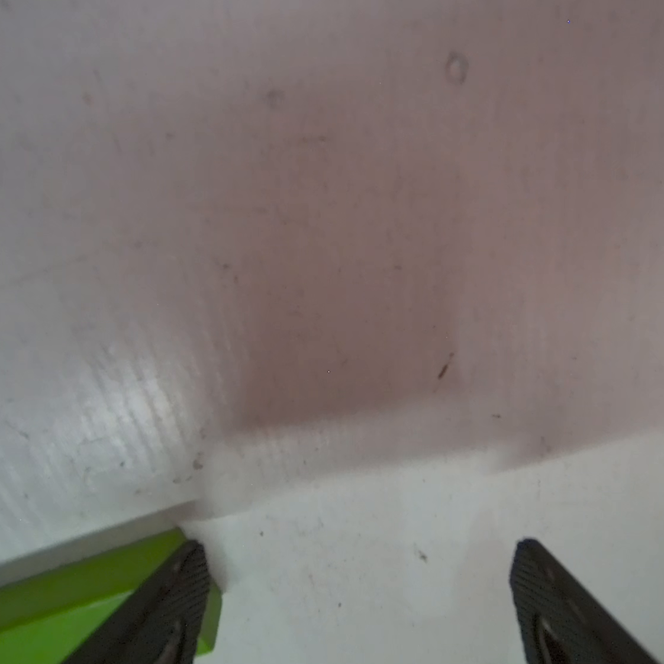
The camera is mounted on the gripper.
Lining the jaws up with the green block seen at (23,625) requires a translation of 3.3 in to the left and 0.5 in down.
